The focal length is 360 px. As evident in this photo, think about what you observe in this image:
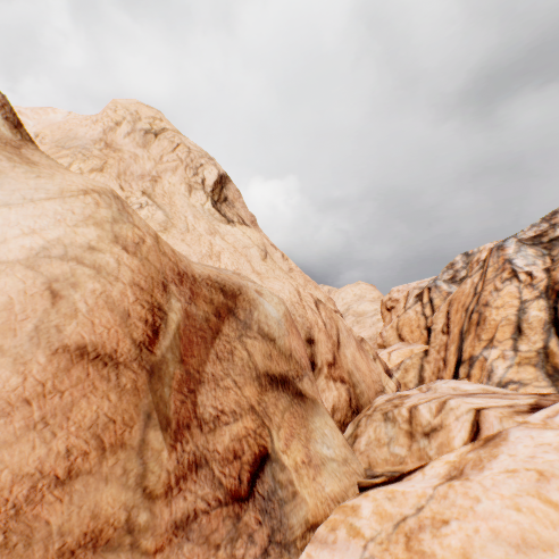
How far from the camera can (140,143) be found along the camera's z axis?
14.1 m

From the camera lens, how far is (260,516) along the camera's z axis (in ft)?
16.8

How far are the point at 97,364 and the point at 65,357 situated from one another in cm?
34

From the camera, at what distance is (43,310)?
4246 mm

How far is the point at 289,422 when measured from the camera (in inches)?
273

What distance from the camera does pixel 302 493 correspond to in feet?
19.2

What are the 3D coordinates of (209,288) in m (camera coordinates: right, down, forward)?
(-1.34, 0.17, 7.02)

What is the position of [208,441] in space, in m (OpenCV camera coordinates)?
(-0.98, 2.23, 5.03)

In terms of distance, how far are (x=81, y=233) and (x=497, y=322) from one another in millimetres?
18866

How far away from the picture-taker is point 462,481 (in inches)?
194

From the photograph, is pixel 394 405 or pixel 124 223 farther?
pixel 394 405

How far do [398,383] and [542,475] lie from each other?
13.7m

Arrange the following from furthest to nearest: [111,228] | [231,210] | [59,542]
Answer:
[231,210]
[111,228]
[59,542]

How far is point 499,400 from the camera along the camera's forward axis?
680 cm

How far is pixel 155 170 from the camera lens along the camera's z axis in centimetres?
1371

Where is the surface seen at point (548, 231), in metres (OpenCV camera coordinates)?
(15.13, -2.71, 20.05)

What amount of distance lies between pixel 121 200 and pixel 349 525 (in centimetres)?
622

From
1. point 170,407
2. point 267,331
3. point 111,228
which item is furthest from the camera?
point 267,331

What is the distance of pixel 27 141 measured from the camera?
6.66m

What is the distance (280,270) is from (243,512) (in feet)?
31.3

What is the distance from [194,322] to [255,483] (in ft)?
8.72

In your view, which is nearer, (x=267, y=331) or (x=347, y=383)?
(x=267, y=331)

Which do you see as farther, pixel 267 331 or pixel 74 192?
pixel 267 331
